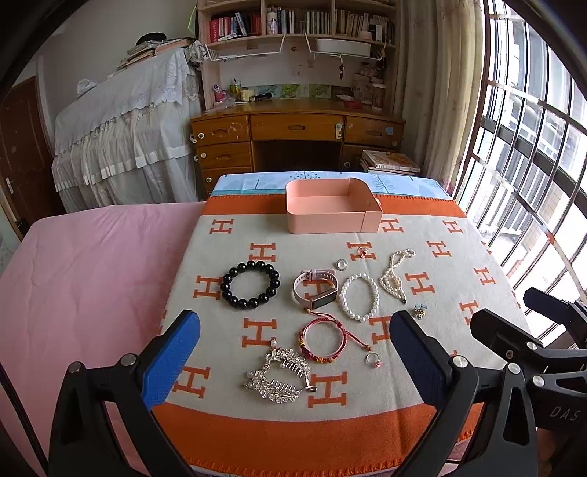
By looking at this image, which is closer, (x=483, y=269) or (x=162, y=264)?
(x=483, y=269)

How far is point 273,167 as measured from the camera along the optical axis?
1541mm

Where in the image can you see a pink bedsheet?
(92, 275)

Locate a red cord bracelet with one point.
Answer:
[323,339]

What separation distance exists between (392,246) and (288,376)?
29.2cm

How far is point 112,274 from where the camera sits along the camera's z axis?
510 millimetres

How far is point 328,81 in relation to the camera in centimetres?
126.2

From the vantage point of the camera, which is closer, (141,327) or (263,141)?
(141,327)

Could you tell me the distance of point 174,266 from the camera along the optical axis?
0.54m

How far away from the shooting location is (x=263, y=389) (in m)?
0.23

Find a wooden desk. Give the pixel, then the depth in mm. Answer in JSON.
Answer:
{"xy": [297, 128], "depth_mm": 1067}

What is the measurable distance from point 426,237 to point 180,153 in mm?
1316

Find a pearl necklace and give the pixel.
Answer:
(394, 279)

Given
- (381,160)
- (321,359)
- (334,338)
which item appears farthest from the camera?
(381,160)

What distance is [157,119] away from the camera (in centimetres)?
94.8

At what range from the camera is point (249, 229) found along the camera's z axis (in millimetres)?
435

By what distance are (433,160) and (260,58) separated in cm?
131.5

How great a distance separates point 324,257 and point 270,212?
0.17 m

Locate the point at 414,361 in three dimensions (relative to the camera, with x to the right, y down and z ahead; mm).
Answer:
(53, 49, 79)

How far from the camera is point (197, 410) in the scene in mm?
206

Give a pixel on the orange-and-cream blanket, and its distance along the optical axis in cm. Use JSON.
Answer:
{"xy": [440, 279], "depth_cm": 33.4}

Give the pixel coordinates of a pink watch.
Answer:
(316, 290)

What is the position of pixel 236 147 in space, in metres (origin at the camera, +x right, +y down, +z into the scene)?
(-0.314, -0.565, 1.151)
